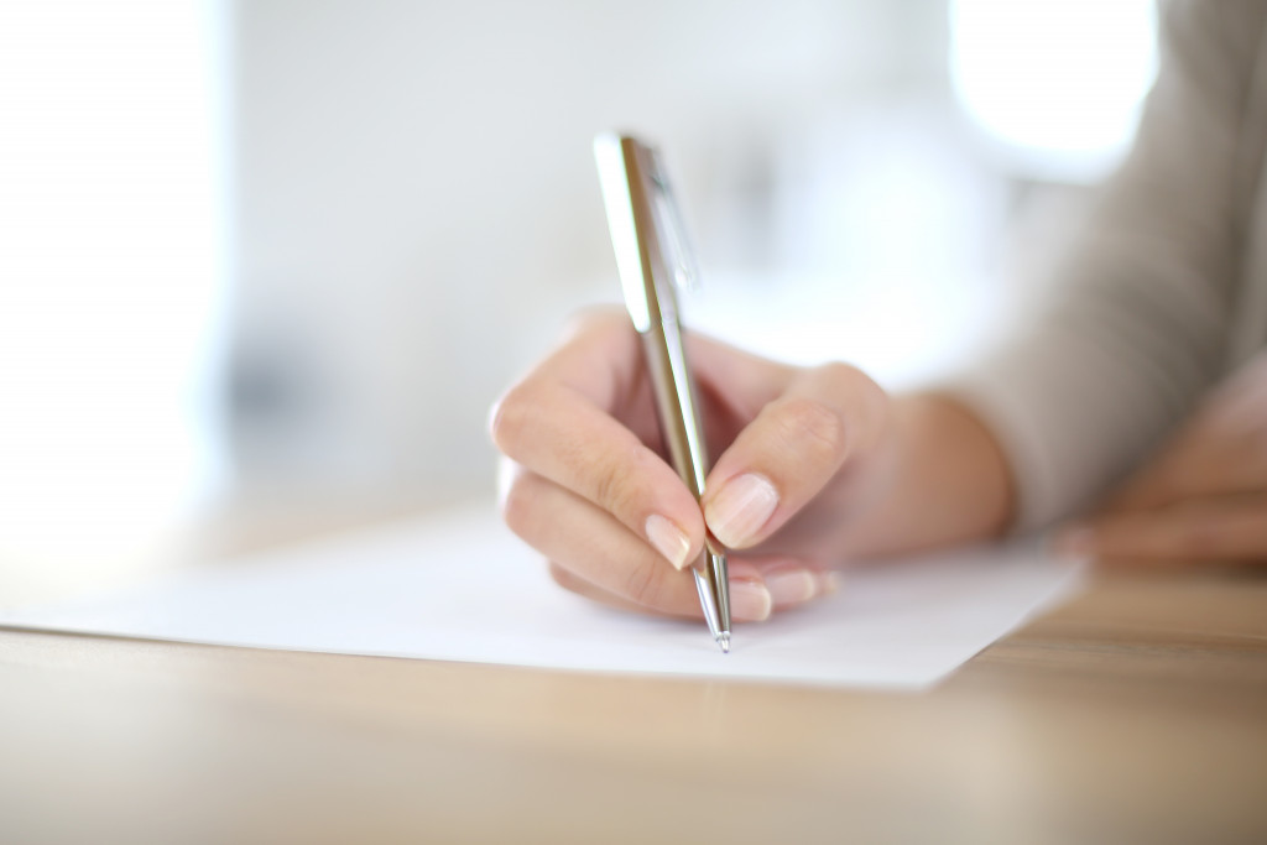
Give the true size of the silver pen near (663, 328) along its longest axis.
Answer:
5.0 inches.
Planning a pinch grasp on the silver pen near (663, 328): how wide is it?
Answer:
0.4 inches.
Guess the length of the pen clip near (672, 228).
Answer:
1.5 inches.
